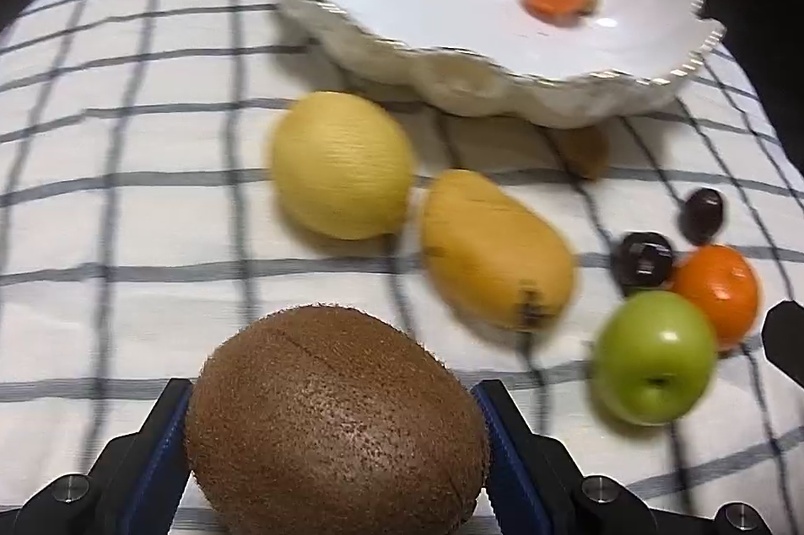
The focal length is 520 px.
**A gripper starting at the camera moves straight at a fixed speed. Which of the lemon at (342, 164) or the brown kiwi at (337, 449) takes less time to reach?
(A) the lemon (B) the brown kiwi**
B

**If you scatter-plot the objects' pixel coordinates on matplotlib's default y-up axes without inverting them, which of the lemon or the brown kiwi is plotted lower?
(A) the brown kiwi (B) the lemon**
B

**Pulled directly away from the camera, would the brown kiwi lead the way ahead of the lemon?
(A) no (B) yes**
A

